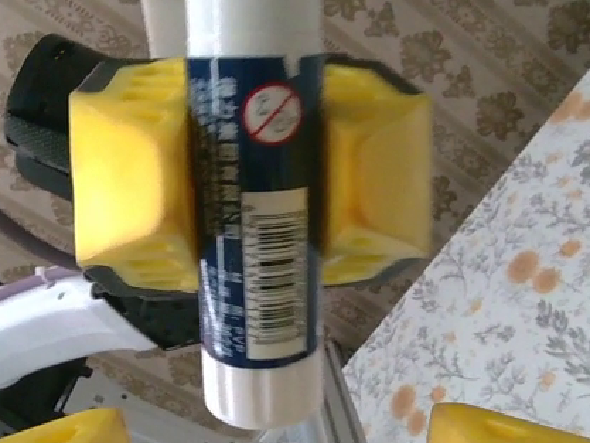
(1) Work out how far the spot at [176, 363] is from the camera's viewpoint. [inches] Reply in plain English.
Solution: Measured from the camera, the spot at [176, 363] is 32.9 in away.
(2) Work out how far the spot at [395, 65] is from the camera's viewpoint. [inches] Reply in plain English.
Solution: Measured from the camera, the spot at [395, 65] is 28.5 in away.
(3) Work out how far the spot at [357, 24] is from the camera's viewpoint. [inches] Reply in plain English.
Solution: Measured from the camera, the spot at [357, 24] is 27.5 in away.
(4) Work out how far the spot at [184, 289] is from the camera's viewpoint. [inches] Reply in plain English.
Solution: Measured from the camera, the spot at [184, 289] is 5.0 in away.
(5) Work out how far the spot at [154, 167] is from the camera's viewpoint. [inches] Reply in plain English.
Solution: Measured from the camera, the spot at [154, 167] is 3.4 in away.
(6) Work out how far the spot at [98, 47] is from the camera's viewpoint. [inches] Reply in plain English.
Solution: Measured from the camera, the spot at [98, 47] is 26.3 in away.
